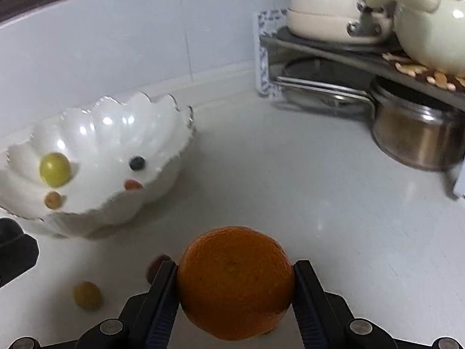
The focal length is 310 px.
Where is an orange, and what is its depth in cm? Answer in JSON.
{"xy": [234, 273], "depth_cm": 10.2}
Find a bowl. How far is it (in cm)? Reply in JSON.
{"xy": [100, 140], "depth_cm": 45.2}
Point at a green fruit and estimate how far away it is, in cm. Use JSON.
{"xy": [53, 169], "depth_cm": 36.6}
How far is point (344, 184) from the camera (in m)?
0.359
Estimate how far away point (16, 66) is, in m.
0.382
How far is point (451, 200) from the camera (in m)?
0.317
